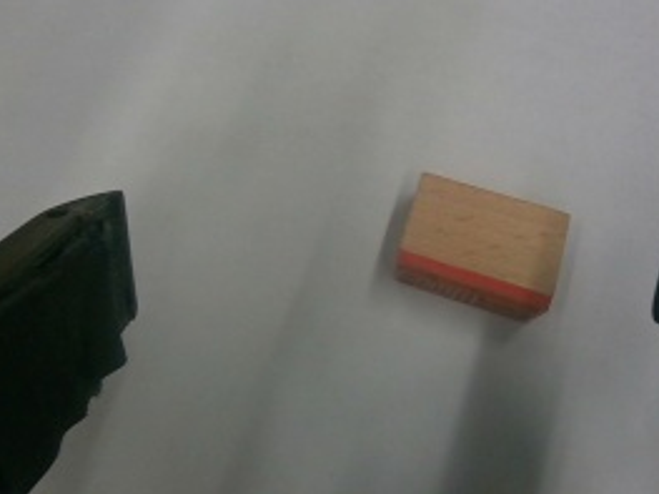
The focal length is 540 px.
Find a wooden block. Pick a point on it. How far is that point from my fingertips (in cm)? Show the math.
Where the fingertips would meet: at (392, 227), depth ≈ 11.2 cm
Wooden block: at (482, 252), depth ≈ 12.0 cm
Ahead = object depth - fingertip depth = 12.0 - 11.2 = 0.8 cm
Right of the fingertips ≈ 2.1 cm
Down from the fingertips ≈ 0.6 cm
Straight-line distance = sqrt(ahead^2 + right^2 + down^2) = sqrt(0.8^2 + 2.1^2 + 0.6^2) = 2.3 cm
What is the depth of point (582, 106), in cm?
14.7
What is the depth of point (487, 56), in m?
0.155
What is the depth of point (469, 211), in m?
0.124
